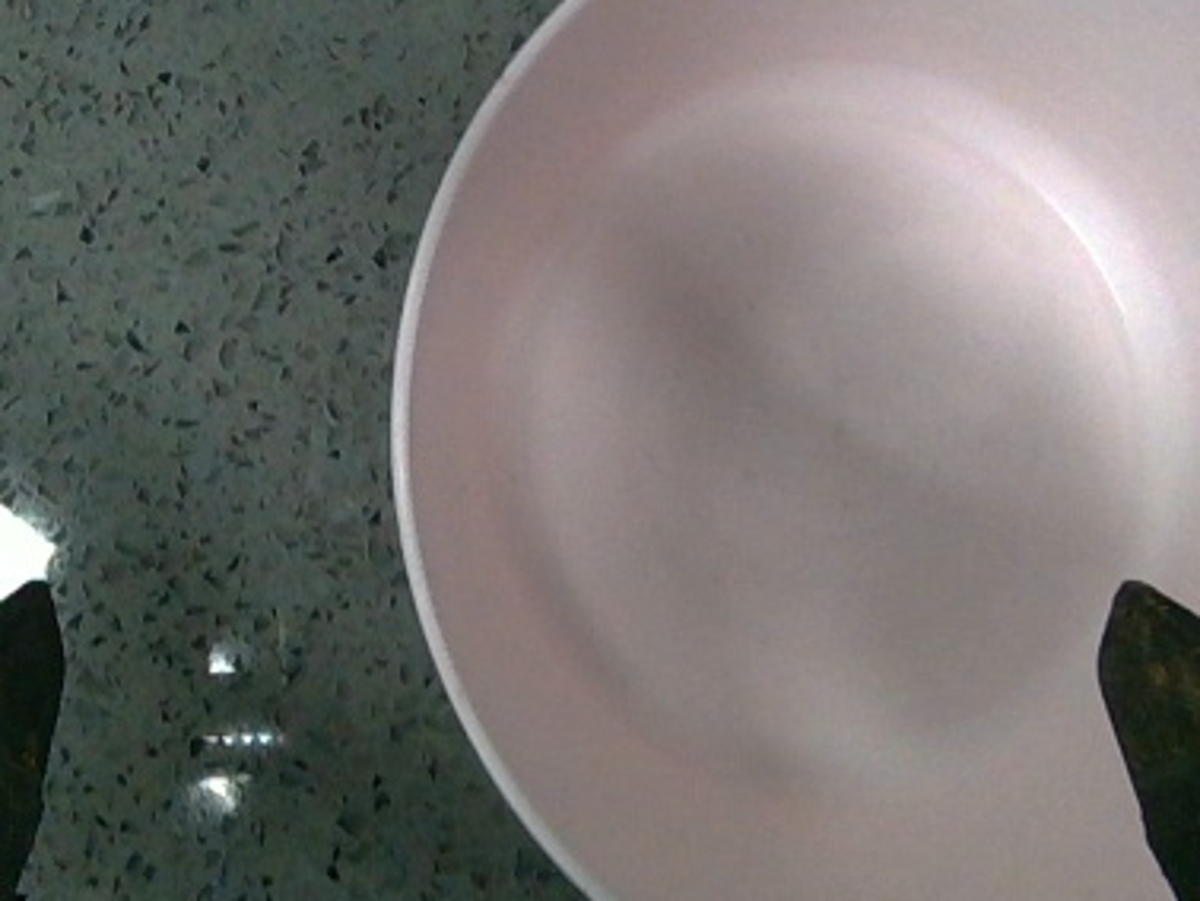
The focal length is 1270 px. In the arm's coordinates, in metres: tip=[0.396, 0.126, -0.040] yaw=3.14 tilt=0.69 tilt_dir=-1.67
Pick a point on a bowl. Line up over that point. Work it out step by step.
Bowl: pixel (950, 245)
Spot straight below the gripper: (484, 590)
Offset right in the image ≈ 0.062 m
Offset up in the image ≈ 0.044 m
Image right, in the arm's axes = (cos(yaw), sin(yaw)) = (cos(3.14), sin(3.14)) = (-1.000, 0.002)
Image up, in the arm's axes = (-sin(yaw), cos(yaw)) = (-0.002, -1.000)
Move = offset right × image right + offset up × image up = 0.062 × (-1.000, 0.002) + 0.044 × (-0.002, -1.000) = (-0.062, -0.044) m
Target = tip + move = (0.396, 0.126) + (-0.062, -0.044) = (0.334, 0.082) m
Distance to move = √((-0.062)² + (-0.044)²) = 0.076 m
Already lined up (within 0.02 m)? 0.076 ≥ 0.02, so no
